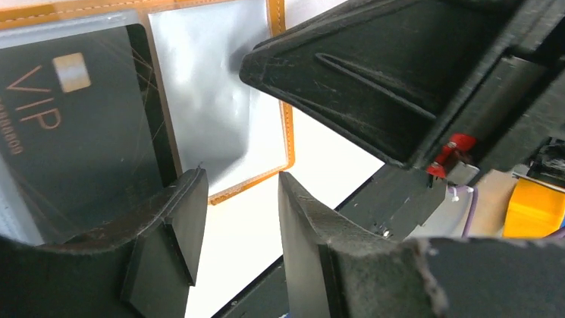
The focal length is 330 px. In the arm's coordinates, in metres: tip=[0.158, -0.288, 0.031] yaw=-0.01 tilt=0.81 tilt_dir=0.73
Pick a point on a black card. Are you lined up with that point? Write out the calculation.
Black card: pixel (65, 90)
Where the gripper would land if lowered straight down: (214, 158)
Gap right in the image ≈ -0.061 m
Gap up in the image ≈ 0.045 m
Image right, in the arm's axes = (cos(yaw), sin(yaw)) = (cos(-0.01), sin(-0.01)) = (1.000, -0.010)
Image up, in the arm's axes = (-sin(yaw), cos(yaw)) = (0.010, 1.000)
Move = gap right * image right + gap up * image up = -0.061 * (1.000, -0.010) + 0.045 * (0.010, 1.000) = (-0.061, 0.046) m
Goal = tip + move = (0.158, -0.288) + (-0.061, 0.046) = (0.097, -0.242) m
Distance to move = sqrt((-0.061)^2 + 0.046^2) = 0.076 m
Lined up (within 0.02 m)? 0.076 >= 0.02, so no
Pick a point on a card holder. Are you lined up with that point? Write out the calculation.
Card holder: pixel (89, 99)
Where the gripper would land if lowered straight down: (214, 158)
Gap right in the image ≈ -0.054 m
Gap up in the image ≈ 0.041 m
Image right, in the arm's axes = (cos(yaw), sin(yaw)) = (cos(-0.01), sin(-0.01)) = (1.000, -0.010)
Image up, in the arm's axes = (-sin(yaw), cos(yaw)) = (0.010, 1.000)
Move = gap right * image right + gap up * image up = -0.054 * (1.000, -0.010) + 0.041 * (0.010, 1.000) = (-0.054, 0.042) m
Goal = tip + move = (0.158, -0.288) + (-0.054, 0.042) = (0.104, -0.246) m
Distance to move = sqrt((-0.054)^2 + 0.042^2) = 0.068 m
Lined up (within 0.02 m)? 0.068 >= 0.02, so no
